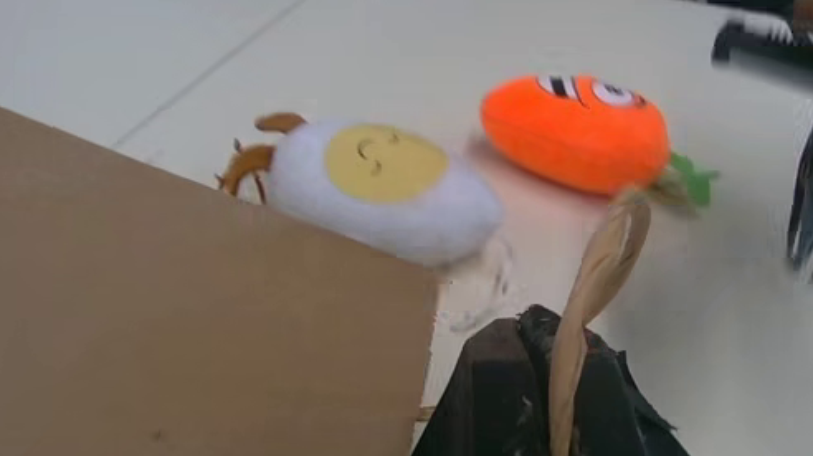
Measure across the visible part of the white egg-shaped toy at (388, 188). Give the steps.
True size ~ 9.3 cm
Endpoints: (276, 145), (494, 230)
Size in the image = sqrt((494 - 276)**2 + (230 - 145)**2) = 234 px
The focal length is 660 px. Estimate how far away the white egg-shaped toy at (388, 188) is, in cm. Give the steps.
Distance from the camera = focal length * true size / size in the image = 660 * 9.3 / 234 = 26.2 cm
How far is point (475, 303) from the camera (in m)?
0.258
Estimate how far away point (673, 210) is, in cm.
31.6
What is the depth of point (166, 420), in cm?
11.1
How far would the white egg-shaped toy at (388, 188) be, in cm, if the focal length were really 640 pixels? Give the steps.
Distance from the camera = focal length * true size / size in the image = 640 * 9.3 / 234 = 25.4 cm
